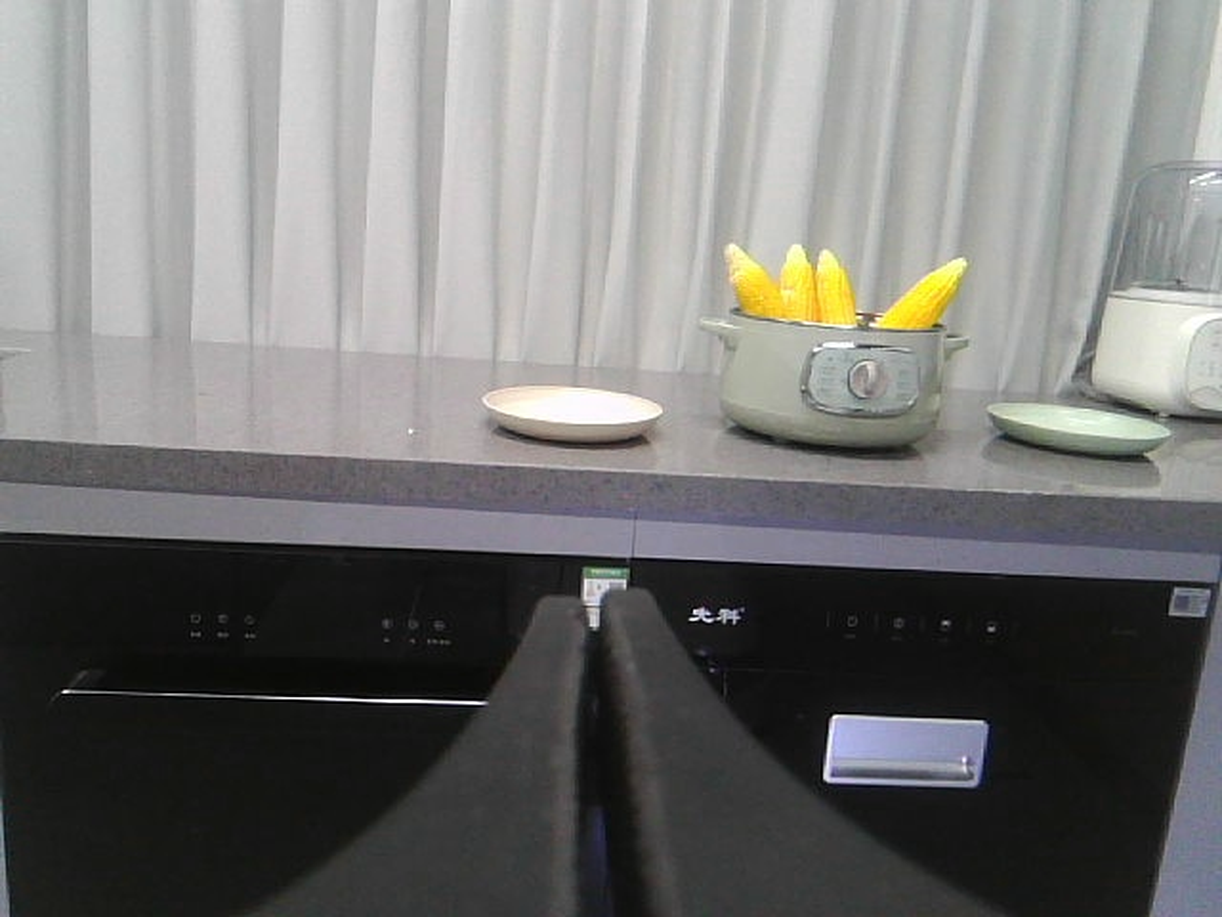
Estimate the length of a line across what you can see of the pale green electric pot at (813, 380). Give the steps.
Actual size ≈ 22.5 cm
Edges: (722, 372), (940, 391)
Size in the image = sqrt((940 - 722)^2 + (391 - 372)^2) = 219 px
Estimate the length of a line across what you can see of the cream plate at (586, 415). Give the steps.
Actual size ≈ 18.4 cm
Edges: (486, 407), (656, 421)
Size in the image = sqrt((656 - 486)^2 + (421 - 407)^2) = 171 px
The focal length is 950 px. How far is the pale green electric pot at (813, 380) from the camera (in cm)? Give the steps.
Depth = focal length * actual size / size in the image = 950 * 22.5 / 219 = 97.6 cm
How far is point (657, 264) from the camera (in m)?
1.443
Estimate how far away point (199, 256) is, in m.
1.397
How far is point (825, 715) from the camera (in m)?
0.931
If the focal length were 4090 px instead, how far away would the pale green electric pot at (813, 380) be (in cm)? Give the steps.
Depth = focal length * actual size / size in the image = 4090 * 22.5 / 219 = 420.2 cm
